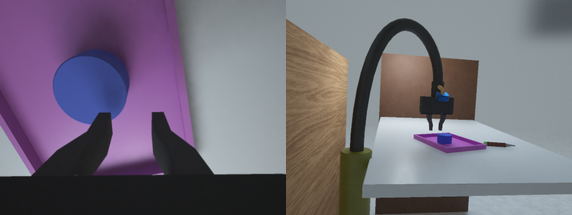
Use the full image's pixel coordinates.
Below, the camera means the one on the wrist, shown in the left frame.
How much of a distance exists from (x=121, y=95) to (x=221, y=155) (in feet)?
0.466

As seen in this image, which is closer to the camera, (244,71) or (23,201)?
(23,201)

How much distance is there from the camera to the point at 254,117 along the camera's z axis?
0.193 meters

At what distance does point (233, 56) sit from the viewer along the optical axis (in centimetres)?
16.7

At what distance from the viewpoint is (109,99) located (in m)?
0.146

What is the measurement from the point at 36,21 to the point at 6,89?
0.073 m

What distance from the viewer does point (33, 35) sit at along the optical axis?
6.18 inches

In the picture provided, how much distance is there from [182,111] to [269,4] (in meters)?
0.111

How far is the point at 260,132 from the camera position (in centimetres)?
20.0

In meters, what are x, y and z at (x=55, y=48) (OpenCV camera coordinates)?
(-0.077, -0.051, 0.161)

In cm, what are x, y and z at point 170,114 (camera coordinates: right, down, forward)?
(2.8, 0.7, 18.7)

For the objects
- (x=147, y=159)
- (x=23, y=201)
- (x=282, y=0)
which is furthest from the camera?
(x=147, y=159)

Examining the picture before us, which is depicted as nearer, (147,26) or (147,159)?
(147,26)

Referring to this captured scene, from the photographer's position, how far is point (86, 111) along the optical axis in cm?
15.1

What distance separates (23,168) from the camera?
221 mm

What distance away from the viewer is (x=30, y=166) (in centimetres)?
19.8

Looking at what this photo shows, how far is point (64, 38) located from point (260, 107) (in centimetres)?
19.8
